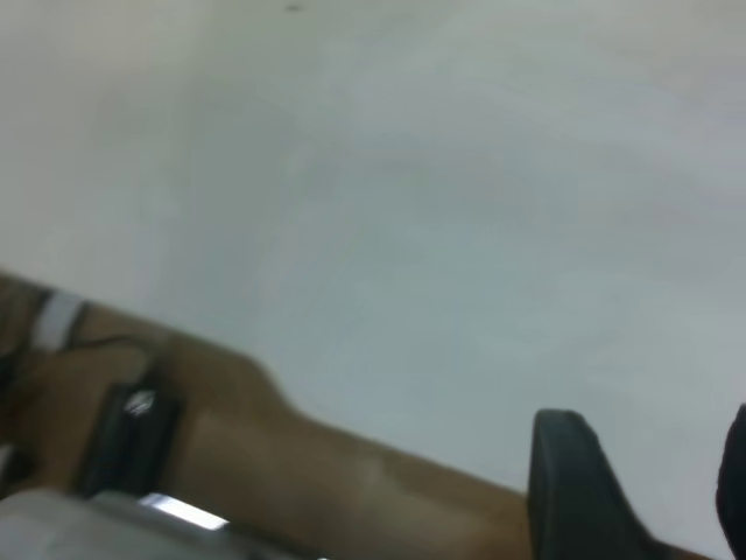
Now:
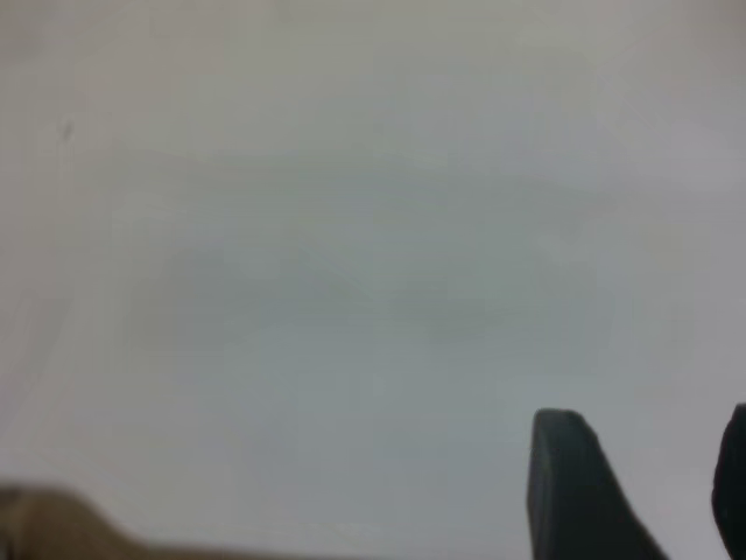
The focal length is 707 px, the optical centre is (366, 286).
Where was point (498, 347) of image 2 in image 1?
[697, 316]
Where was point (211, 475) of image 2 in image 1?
[382, 379]
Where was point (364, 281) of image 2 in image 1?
[564, 218]
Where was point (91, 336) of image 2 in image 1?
[288, 222]
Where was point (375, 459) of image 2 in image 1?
[543, 401]
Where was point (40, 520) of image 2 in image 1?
[226, 384]
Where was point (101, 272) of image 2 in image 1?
[305, 160]
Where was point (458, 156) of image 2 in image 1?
[699, 95]
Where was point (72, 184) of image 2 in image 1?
[288, 64]
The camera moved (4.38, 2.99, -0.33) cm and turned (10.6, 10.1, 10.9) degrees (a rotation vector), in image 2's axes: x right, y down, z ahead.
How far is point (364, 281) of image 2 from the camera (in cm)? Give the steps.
In image 1: (564, 218)
Lens distortion: small
With the camera's turn undone = (564, 218) rotated by (-10.6, -10.1, -10.9) degrees = (431, 325)
Parallax in x = 431 - 364 = 67 px
Pixels from centre = 431 - 366 = 65 px
Depth = (focal length × move right - pixels from centre × move ahead) / parallax = (707 × 4.38 - 65 × (-0.33)) / 67 = (3096.66 - (-21.45)) / 67 = 3118.11 / 67 = 46.5 cm
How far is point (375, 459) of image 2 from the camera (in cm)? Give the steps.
In image 1: (543, 401)
Lens distortion: small
With the camera's turn undone = (543, 401) rotated by (-10.6, -10.1, -10.9) degrees = (451, 510)
Parallax in x = 451 - 375 = 76 px
Pixels from centre = 451 - 366 = 85 px
Depth = (focal length × move right - pixels from centre × move ahead) / parallax = (707 × 4.38 - 85 × (-0.33)) / 76 = (3096.66 - (-28.05)) / 76 = 3124.71 / 76 = 41.1 cm
